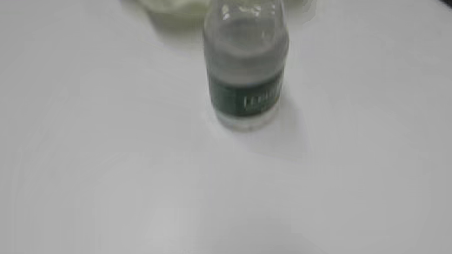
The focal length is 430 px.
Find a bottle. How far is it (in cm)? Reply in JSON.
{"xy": [245, 30], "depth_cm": 25.5}
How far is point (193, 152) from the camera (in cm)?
36.0
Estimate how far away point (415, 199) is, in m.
0.348
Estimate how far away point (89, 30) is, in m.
0.406
